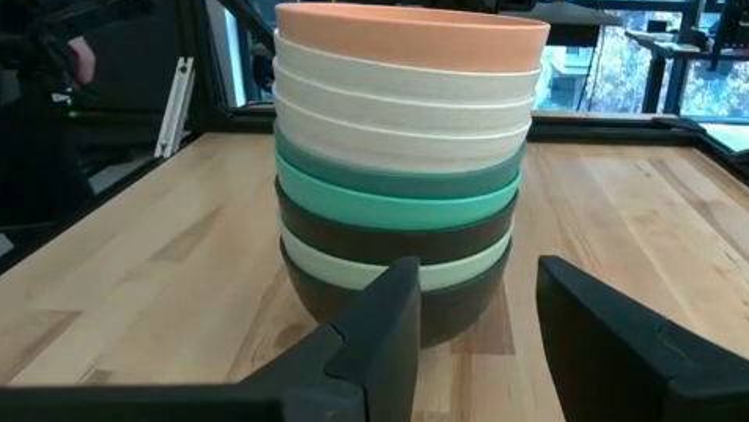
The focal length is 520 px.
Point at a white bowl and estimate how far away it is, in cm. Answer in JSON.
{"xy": [411, 84], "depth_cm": 22.7}
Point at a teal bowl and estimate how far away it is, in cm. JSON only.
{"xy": [375, 211], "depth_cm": 25.4}
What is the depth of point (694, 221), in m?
0.54
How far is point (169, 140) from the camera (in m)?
0.67
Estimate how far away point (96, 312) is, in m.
0.37
